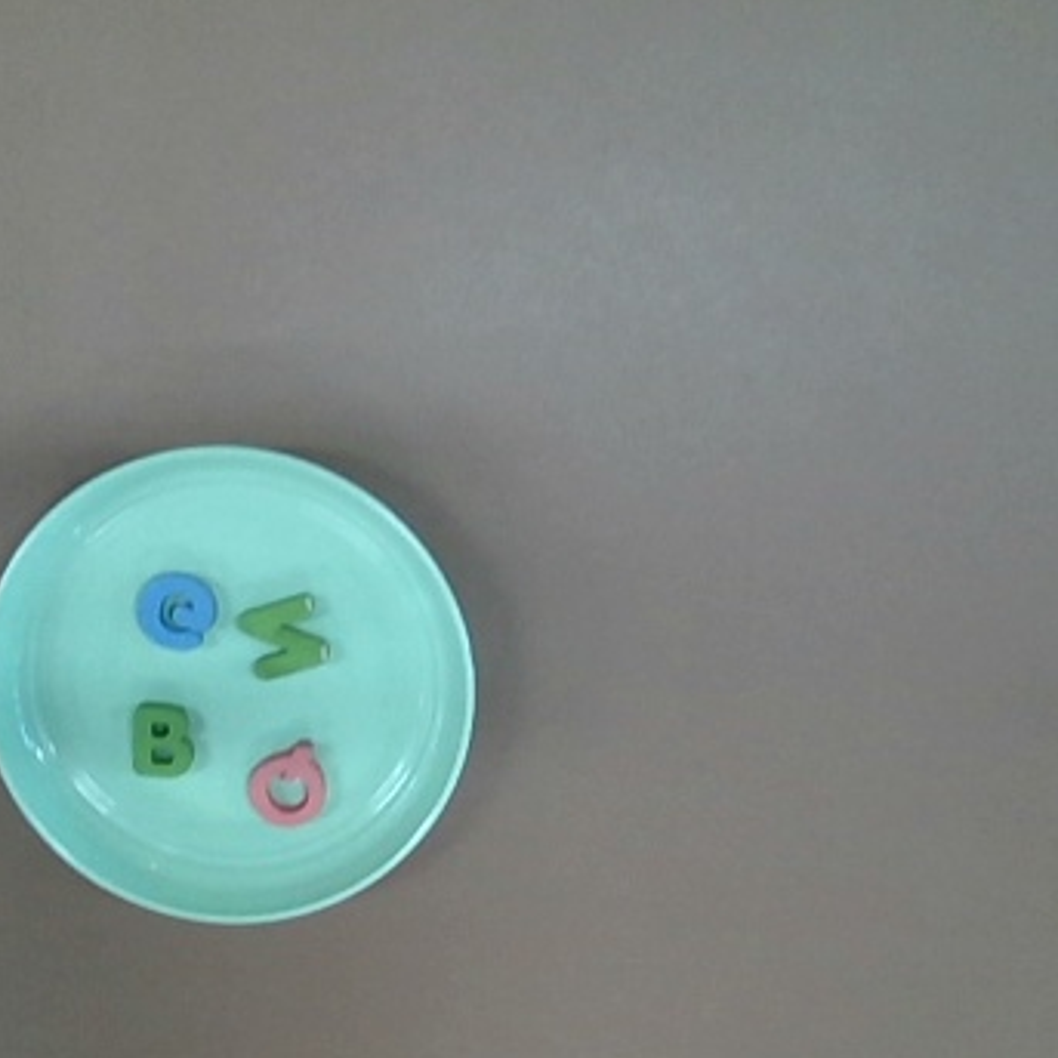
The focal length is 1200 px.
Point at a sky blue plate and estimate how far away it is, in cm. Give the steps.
Pixel: (229, 661)
Edge pixels: (228, 448), (228, 920)
Apparent size = 920 − 448 = 472 px
Physical size ≈ 19.7 cm
Depth = focal length × physical size / apparent size = 1200 × 19.7 / 472 = 50.1 cm
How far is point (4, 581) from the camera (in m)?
0.465
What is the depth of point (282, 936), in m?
0.531
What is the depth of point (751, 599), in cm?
49.4
